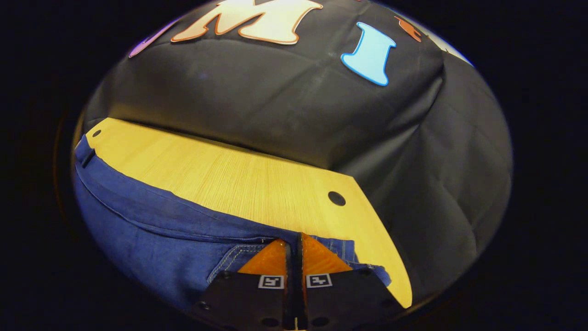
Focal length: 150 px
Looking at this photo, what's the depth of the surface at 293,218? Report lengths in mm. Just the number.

249

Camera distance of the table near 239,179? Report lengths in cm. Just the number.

27.3

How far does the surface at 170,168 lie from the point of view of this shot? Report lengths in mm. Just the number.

208

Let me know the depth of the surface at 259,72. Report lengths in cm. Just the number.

21.1

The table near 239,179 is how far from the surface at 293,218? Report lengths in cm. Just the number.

13.4

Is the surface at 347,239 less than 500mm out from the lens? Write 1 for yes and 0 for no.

1

